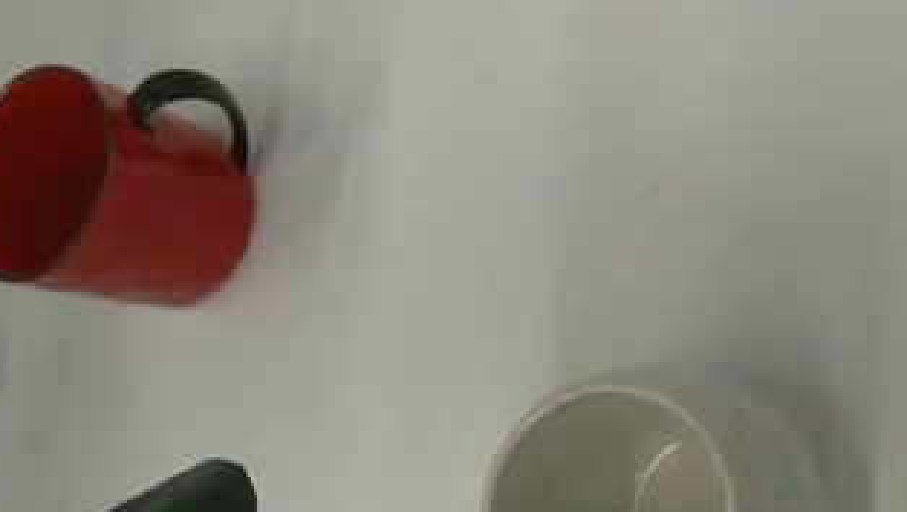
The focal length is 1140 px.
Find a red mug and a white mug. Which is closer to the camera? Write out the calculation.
Red mug: at (44, 172), depth ≈ 48.1 cm
White mug: at (654, 504), depth ≈ 38.5 cm
Comparison: 38.5 < 48.1
Closer to the camera: white mug
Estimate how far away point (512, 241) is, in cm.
44.0
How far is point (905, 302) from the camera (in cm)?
37.0
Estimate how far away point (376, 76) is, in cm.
48.4
